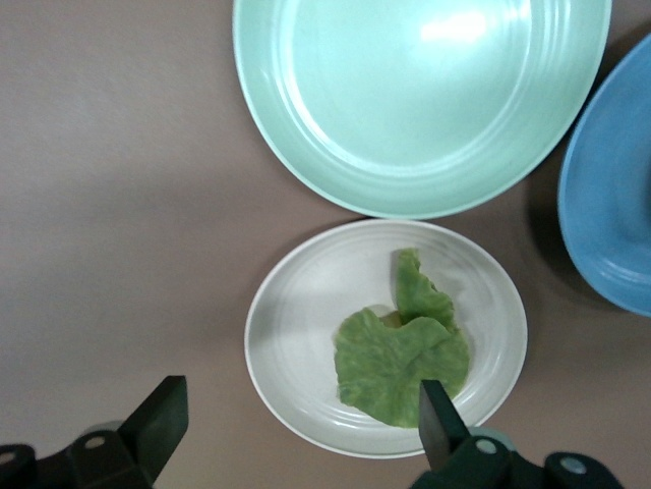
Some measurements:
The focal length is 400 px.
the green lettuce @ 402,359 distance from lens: 0.29 m
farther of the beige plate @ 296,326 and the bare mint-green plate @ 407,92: the beige plate
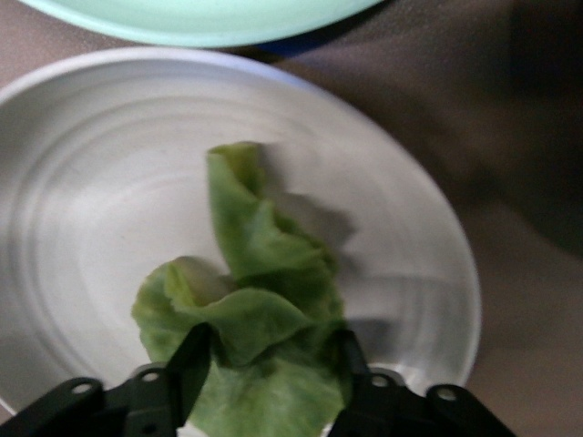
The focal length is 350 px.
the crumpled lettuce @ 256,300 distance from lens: 0.11 m
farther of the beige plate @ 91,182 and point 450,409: the beige plate @ 91,182
